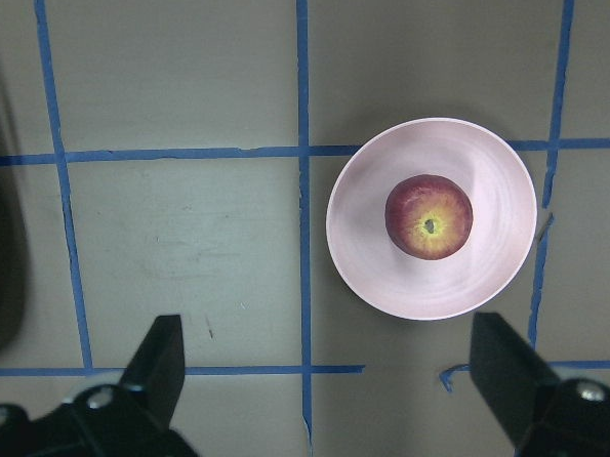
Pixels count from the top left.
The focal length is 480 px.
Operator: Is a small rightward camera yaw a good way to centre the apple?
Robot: yes
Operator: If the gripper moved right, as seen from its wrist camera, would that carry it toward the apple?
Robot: yes
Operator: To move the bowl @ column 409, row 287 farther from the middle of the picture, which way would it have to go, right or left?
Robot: right
